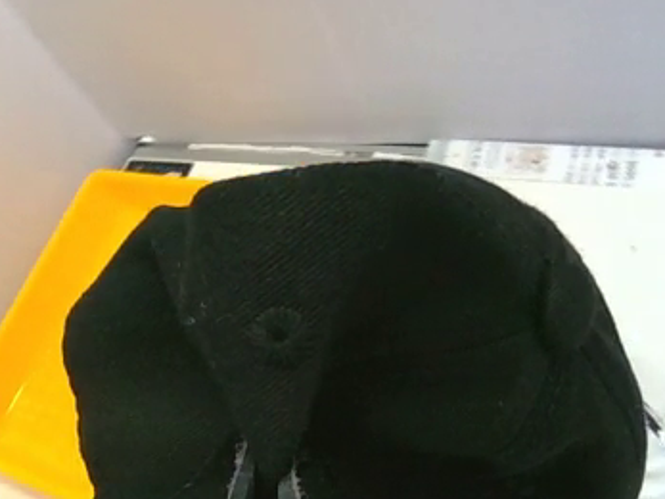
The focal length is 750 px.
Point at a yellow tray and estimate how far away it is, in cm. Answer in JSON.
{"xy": [8, 423], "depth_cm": 86.3}
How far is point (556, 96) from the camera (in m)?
0.707
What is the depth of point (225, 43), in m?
0.808
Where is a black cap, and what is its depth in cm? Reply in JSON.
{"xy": [391, 327], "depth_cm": 14.4}
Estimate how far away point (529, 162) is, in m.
0.765
